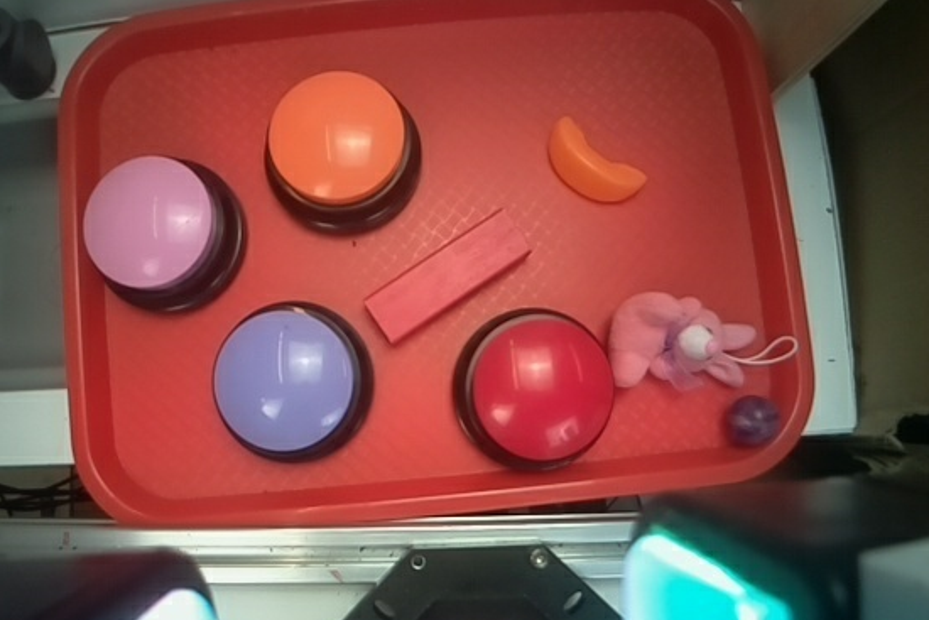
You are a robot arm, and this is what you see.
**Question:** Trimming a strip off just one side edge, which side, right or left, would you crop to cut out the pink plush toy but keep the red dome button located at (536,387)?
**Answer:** Right

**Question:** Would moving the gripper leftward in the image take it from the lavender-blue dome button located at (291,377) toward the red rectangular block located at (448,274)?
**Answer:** No

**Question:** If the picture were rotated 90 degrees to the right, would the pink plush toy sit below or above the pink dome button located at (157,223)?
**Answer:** Below

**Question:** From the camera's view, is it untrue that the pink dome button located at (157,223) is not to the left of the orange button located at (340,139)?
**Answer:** Yes

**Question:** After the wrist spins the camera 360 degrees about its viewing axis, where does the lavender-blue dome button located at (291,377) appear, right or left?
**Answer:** Left

